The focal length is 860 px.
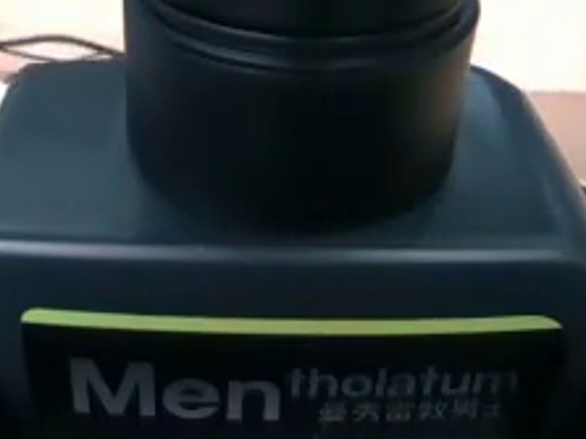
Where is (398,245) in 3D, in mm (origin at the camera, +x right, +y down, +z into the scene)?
(10, 2, 82)

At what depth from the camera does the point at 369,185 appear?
0.271 feet

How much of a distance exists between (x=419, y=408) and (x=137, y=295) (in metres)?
0.031

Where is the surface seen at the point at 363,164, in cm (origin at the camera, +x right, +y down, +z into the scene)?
(0.6, -0.5, 8.1)

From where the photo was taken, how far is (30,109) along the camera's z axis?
9.9 centimetres

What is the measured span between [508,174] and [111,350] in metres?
0.045

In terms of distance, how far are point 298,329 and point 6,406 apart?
32mm

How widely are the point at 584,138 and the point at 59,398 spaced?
48.6cm

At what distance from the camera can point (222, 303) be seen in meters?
0.082

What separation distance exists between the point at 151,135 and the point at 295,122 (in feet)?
0.052

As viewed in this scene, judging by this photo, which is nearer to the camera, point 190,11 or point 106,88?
point 190,11

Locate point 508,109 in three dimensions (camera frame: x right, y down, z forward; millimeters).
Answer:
(25, -13, 105)

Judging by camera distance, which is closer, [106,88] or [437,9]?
[437,9]

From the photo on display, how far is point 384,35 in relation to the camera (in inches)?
2.94

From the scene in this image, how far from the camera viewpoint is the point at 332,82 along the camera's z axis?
75mm

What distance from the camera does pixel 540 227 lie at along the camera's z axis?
8.6 centimetres

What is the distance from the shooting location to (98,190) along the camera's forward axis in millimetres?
87

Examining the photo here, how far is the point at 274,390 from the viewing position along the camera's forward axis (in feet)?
0.285

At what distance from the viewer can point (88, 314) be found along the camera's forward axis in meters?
0.081

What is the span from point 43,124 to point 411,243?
4.4cm
